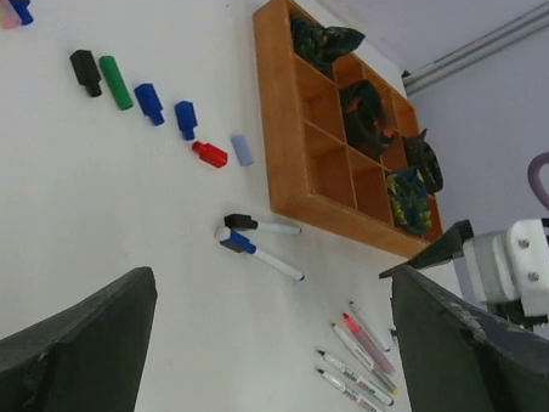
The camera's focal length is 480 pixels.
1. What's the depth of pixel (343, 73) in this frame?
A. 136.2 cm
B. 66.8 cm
B. 66.8 cm
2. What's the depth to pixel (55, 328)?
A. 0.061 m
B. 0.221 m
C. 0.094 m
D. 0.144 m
C. 0.094 m
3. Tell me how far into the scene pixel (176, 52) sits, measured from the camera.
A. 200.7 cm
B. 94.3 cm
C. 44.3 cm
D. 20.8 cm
C. 44.3 cm
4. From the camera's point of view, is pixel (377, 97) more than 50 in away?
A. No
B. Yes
A. No
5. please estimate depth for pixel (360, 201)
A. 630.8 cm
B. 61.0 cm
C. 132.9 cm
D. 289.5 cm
B. 61.0 cm
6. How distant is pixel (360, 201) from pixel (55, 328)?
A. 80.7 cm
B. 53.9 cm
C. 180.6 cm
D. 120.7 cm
B. 53.9 cm
